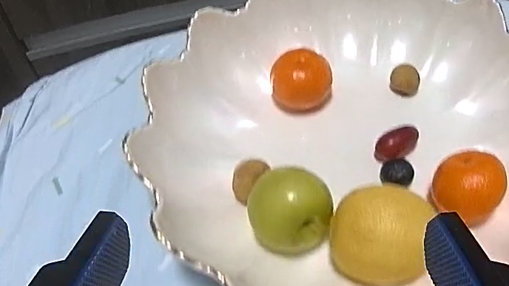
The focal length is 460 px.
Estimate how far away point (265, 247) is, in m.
0.256
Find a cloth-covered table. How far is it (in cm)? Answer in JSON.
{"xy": [38, 187], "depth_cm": 30.5}
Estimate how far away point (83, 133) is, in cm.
34.1
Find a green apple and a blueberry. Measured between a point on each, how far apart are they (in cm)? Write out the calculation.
Green apple: at (290, 210), depth ≈ 23.5 cm
Blueberry: at (397, 172), depth ≈ 27.7 cm
Offset in the image plane ≈ 7.0 cm
Depth offset = 27.7 − 23.5 = 4.2 cm
Straight-line distance = √(offset in the image plane² + depth offset²) = √(7.0² + 4.2²) = 8.2 cm
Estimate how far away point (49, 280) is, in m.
0.080
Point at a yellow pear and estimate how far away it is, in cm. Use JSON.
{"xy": [379, 235], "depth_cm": 21.1}
